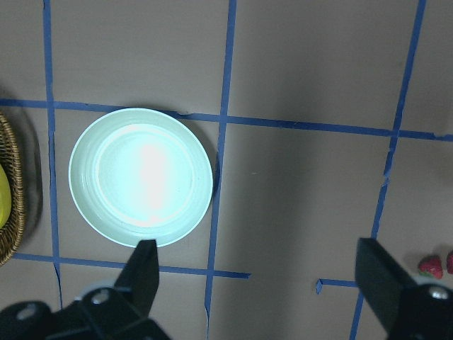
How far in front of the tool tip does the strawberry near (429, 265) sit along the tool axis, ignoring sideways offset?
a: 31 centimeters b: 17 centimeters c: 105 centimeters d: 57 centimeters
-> a
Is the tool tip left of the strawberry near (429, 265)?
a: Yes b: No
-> a
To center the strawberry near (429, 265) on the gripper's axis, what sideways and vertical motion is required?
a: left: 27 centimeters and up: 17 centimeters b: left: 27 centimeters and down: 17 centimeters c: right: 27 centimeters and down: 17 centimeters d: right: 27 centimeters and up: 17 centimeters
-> c
